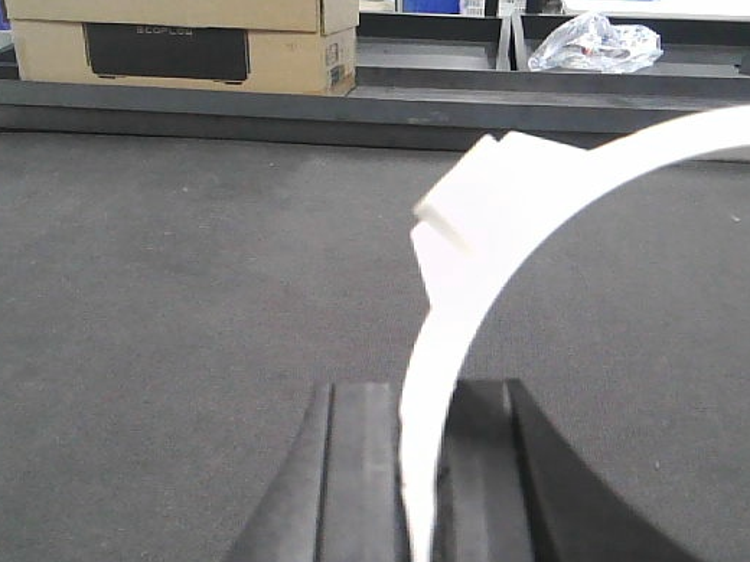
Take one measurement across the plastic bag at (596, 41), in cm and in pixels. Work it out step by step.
Physical size ≈ 27.6 cm
Opposite edges: (543, 40), (659, 44)
Size in the image = sqrt((659 - 543)^2 + (44 - 40)^2) = 116 px
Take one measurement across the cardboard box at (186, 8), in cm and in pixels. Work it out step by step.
Physical size ≈ 51.0 cm
Opposite edges: (6, 4), (356, 12)
Size in the image = sqrt((356 - 6)^2 + (12 - 4)^2) = 350 px
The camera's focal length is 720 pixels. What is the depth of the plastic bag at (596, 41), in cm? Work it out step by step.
Distance from the camera = focal length * physical size / size in the image = 720 * 27.6 / 116 = 171.3 cm
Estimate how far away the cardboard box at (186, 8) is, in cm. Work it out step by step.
Distance from the camera = focal length * physical size / size in the image = 720 * 51.0 / 350 = 104.9 cm
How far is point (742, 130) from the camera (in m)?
0.108
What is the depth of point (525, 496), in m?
0.085
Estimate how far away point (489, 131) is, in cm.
102.9
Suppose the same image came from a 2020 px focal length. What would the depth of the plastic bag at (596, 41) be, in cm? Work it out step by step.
Distance from the camera = focal length * physical size / size in the image = 2020 * 27.6 / 116 = 480.6 cm
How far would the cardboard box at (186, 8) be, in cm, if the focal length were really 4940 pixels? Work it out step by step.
Distance from the camera = focal length * physical size / size in the image = 4940 * 51.0 / 350 = 719.8 cm
